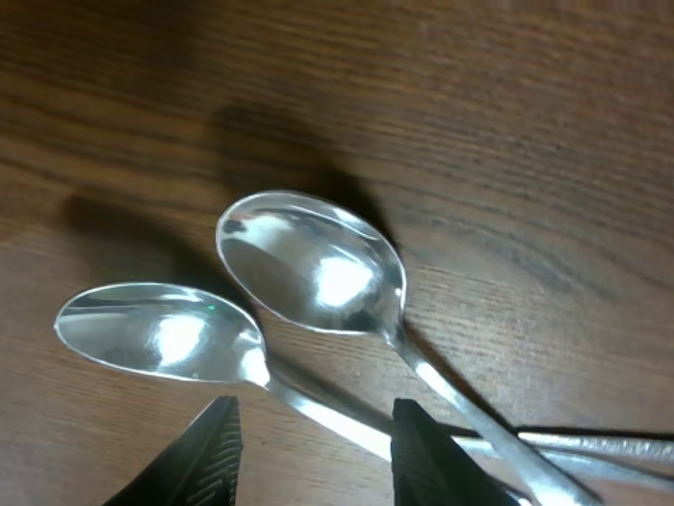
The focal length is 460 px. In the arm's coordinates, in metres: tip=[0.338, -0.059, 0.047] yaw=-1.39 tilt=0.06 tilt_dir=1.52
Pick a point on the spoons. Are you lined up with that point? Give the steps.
Spoons: pixel (315, 275)
Where the gripper would land: (320, 297)
Offset right in the image: about -0.002 m
Offset up in the image: about 0.007 m
Image right, in the arm's axes = (cos(yaw), sin(yaw)) = (cos(-1.39), sin(-1.39)) = (0.180, -0.984)
Image up, in the arm's axes = (-sin(yaw), cos(yaw)) = (0.984, 0.180)
Move = offset right * image right + offset up * image up = -0.002 * (0.180, -0.984) + 0.007 * (0.984, 0.180) = (0.007, 0.003) m
New position = tip + move = (0.338, -0.059) + (0.007, 0.003) = (0.345, -0.056) m
Distance to move = sqrt(0.007^2 + 0.003^2) = 0.008 m
Lined up (within 0.02 m)? 0.008 < 0.02, so yes
